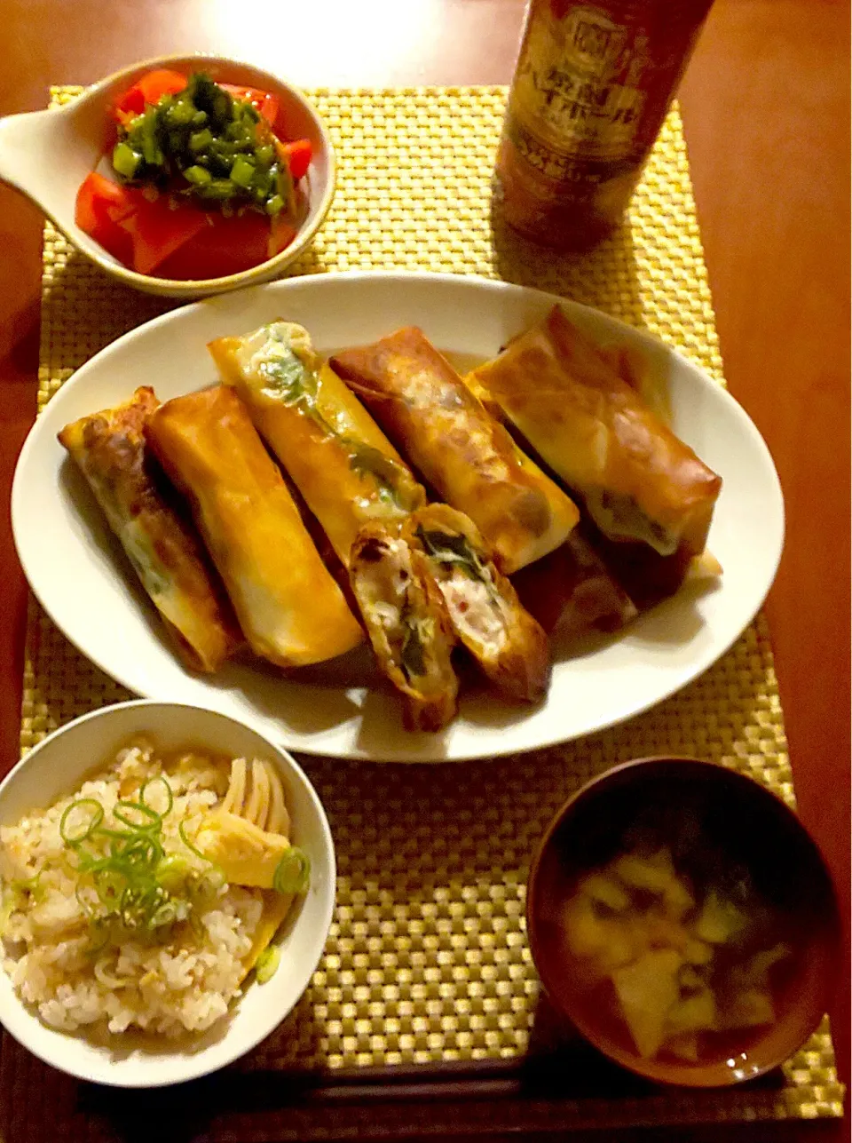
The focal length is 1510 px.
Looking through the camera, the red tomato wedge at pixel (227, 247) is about 58.7 cm away.
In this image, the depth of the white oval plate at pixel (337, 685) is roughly 55.1 cm.
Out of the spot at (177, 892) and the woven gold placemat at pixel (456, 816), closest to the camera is the spot at (177, 892).
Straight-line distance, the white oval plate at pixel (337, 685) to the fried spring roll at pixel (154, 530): 8.7 cm.
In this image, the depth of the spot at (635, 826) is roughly 51.0 cm.
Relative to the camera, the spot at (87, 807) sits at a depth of 48.4 cm.
